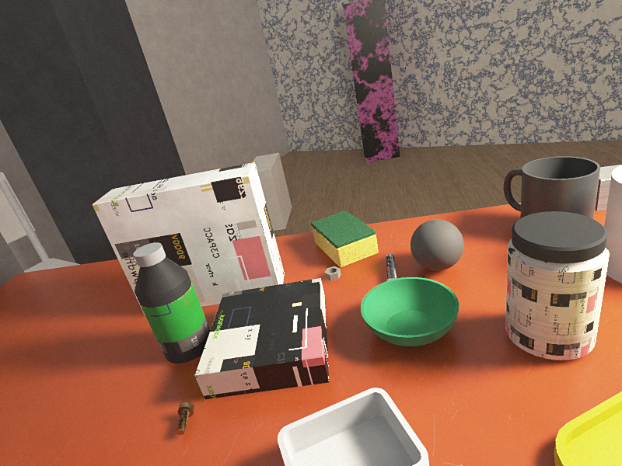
Operator: Work out how far the mug seen at (556, 189) is from pixel (47, 336).
Options: 0.335 metres | 0.710 metres | 0.158 metres
Robot: 0.710 metres
Operator: Distance of the ball seen at (437, 245) from the lens?
Options: 0.122 metres | 0.061 metres | 0.489 metres | 0.244 metres
Robot: 0.489 metres
Operator: Please determine whether pixel (339, 208) is closer to the camera than the mug seen at (556, 189).
Options: Yes | No
Robot: No
Operator: Which lies at a shorter distance from the camera: the bolt seen at (184, 415) or the nut seen at (333, 273)?
Options: the nut | the bolt
Robot: the bolt
Operator: Distance of pixel (189, 320) from the lens?
Options: 0.212 metres | 0.449 metres
Robot: 0.449 metres
